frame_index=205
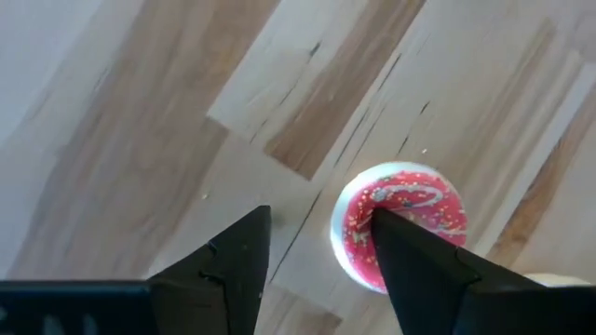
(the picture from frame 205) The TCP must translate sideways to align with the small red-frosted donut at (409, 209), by 0.03 m to the right.
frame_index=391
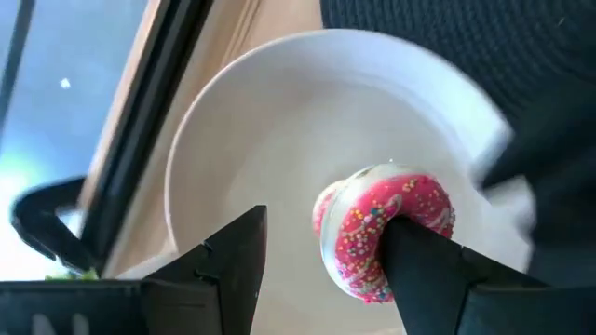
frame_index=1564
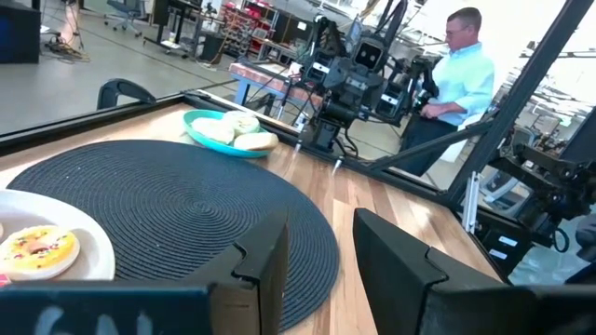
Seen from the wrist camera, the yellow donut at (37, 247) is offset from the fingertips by 0.21 m to the left.
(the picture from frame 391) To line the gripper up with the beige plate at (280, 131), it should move 0.02 m to the left and 0.02 m up.
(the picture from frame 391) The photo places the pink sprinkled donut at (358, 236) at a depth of 0.09 m.
